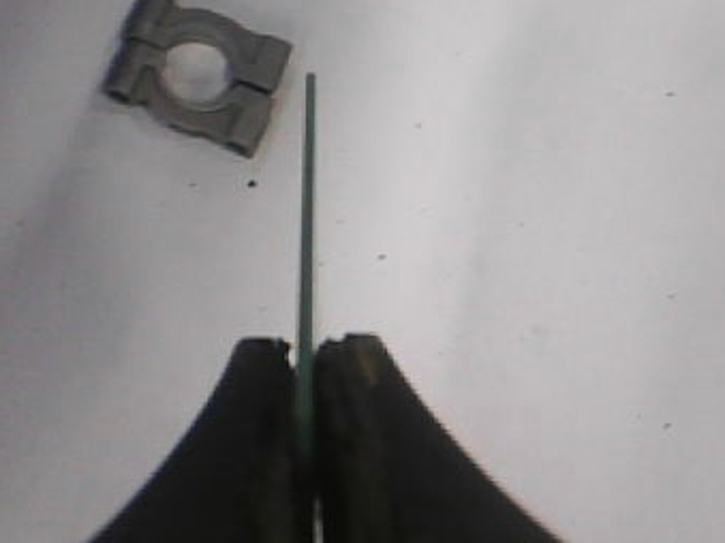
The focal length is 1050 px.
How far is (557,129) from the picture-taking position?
0.365 metres

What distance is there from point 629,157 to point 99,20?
0.616 feet

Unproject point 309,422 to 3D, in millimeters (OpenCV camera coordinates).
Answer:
(-6, 16, 115)

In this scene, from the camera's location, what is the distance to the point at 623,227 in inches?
14.23

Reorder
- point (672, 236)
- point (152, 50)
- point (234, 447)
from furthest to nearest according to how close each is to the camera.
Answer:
1. point (672, 236)
2. point (152, 50)
3. point (234, 447)

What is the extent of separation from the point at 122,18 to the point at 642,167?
18.6 cm

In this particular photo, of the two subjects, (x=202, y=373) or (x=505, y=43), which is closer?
(x=202, y=373)

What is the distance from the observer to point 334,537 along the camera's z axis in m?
0.101

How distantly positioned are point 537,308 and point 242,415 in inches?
9.95

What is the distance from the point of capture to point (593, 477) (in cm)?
33.9

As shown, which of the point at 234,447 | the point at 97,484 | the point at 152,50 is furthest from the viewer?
the point at 152,50

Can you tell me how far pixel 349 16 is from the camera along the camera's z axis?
360mm

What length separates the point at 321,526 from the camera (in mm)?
109

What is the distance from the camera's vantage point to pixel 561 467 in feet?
1.107

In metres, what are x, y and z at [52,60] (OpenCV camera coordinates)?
(-0.101, -0.069, 0.334)

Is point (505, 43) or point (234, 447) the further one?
point (505, 43)

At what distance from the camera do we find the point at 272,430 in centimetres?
10.2

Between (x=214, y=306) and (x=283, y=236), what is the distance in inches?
1.25

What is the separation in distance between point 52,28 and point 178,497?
28.1 centimetres

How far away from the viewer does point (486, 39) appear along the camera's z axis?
1.210 feet

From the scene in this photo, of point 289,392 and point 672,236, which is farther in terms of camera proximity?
point 672,236

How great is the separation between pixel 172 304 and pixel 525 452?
0.389 ft

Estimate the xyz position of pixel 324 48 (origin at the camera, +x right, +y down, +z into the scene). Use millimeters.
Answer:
(-13, -77, 355)
